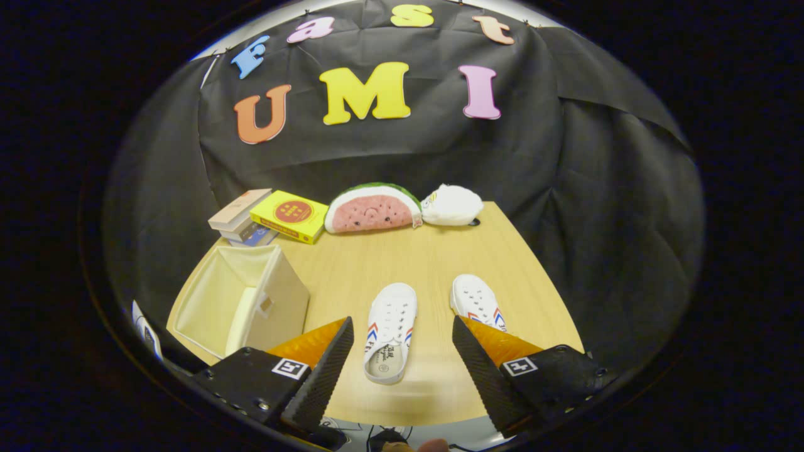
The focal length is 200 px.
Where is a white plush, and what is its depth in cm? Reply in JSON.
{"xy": [452, 205], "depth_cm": 59.5}
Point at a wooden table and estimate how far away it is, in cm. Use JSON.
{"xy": [427, 264], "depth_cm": 49.3}
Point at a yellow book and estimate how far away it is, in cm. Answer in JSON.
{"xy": [290, 215], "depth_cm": 59.1}
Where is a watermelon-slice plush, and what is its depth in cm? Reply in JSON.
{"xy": [375, 208], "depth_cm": 58.8}
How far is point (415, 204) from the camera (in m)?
0.631
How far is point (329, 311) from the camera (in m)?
0.362
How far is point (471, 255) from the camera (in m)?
0.516
